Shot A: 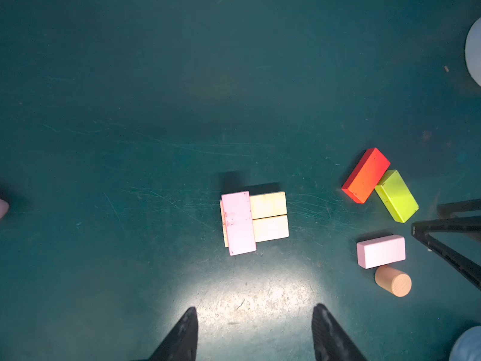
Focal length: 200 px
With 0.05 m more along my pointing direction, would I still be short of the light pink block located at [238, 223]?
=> yep
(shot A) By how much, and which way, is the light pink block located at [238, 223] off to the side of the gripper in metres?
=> left 0.015
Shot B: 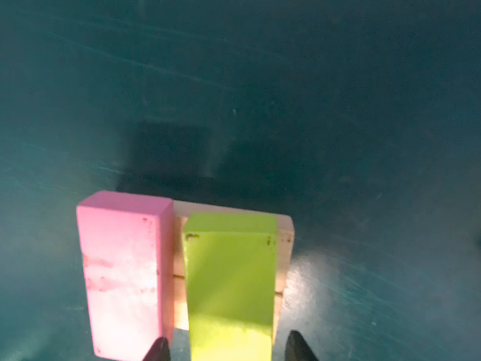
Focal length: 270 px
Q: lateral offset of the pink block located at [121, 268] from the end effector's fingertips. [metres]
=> left 0.032
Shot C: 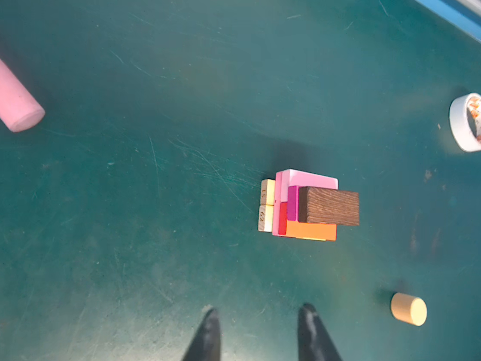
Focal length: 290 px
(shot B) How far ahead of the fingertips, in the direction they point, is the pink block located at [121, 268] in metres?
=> 0.009
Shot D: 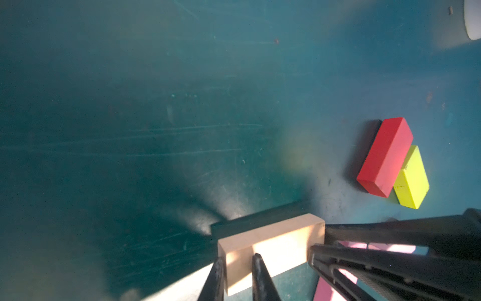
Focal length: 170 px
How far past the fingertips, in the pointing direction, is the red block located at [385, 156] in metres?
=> 0.065
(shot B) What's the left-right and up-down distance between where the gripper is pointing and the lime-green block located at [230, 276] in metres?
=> right 0.005 and up 0.029
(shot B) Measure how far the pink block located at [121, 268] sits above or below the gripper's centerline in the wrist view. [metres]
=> up 0.027
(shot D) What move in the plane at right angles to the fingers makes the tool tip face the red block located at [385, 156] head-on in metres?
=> right 0.125 and up 0.029
